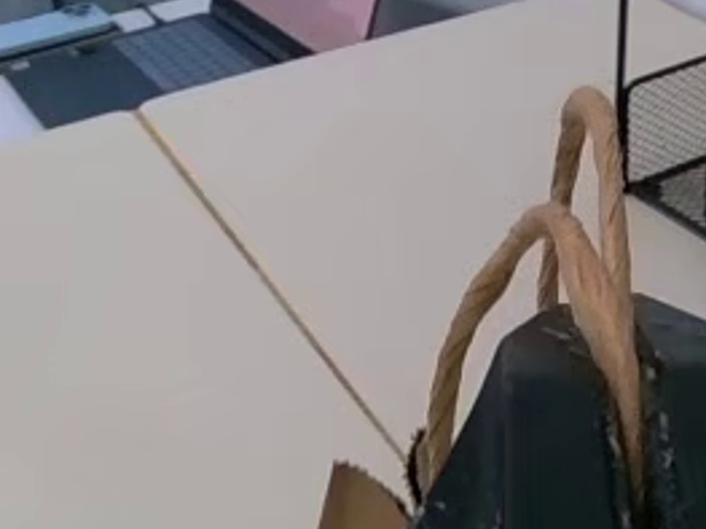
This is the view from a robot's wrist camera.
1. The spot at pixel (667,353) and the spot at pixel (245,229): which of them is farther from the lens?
The spot at pixel (245,229)
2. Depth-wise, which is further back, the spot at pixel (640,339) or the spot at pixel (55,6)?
The spot at pixel (55,6)
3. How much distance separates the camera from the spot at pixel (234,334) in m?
0.501m
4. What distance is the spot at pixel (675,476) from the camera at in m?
0.065m
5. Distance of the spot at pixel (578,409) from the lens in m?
0.070m
